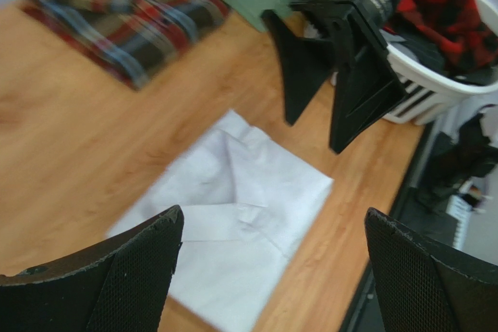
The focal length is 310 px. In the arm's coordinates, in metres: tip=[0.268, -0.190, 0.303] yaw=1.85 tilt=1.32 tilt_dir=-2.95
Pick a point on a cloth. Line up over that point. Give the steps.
Cloth: at (249, 192)
Going straight down, the gripper lands at: (205, 278)
Gap right in the image ~ 0.049 m
Gap up in the image ~ 0.118 m
Image right, in the arm's axes = (cos(yaw), sin(yaw)) = (cos(1.85), sin(1.85)) = (-0.276, 0.961)
Image up, in the arm's axes = (-sin(yaw), cos(yaw)) = (-0.961, -0.276)
Move = gap right * image right + gap up * image up = 0.049 * (-0.276, 0.961) + 0.118 * (-0.961, -0.276) = (-0.127, 0.015) m
New position = tip + move = (0.268, -0.190) + (-0.127, 0.015) = (0.141, -0.175) m
Distance to move = sqrt((-0.127)**2 + 0.015**2) = 0.128 m
Lined up already (within 0.02 m)? 0.128 >= 0.02, so no
